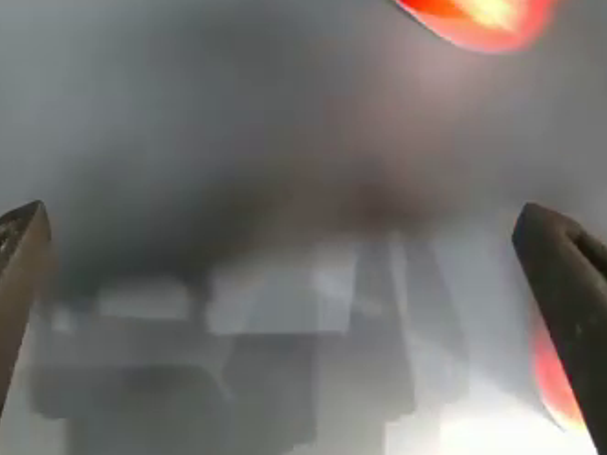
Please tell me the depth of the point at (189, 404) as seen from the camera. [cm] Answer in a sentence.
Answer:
From the viewpoint of this photo, the point at (189, 404) is 17 cm away.
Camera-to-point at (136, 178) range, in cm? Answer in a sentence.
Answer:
The image puts the point at (136, 178) at a depth of 19 cm.
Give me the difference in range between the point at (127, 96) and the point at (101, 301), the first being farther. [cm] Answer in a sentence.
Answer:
Taking the point at (101, 301) as the reference, the point at (127, 96) is farther away by 3 cm.
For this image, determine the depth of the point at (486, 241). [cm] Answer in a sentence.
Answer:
The distance from the camera to the point at (486, 241) comes out to 21 cm.
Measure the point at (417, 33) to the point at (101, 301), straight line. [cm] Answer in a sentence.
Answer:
The point at (417, 33) and the point at (101, 301) sit about 16 cm from each other.
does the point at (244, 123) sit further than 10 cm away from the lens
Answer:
Yes
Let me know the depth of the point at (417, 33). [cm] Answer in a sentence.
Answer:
The point at (417, 33) lies at roughly 24 cm from the camera.
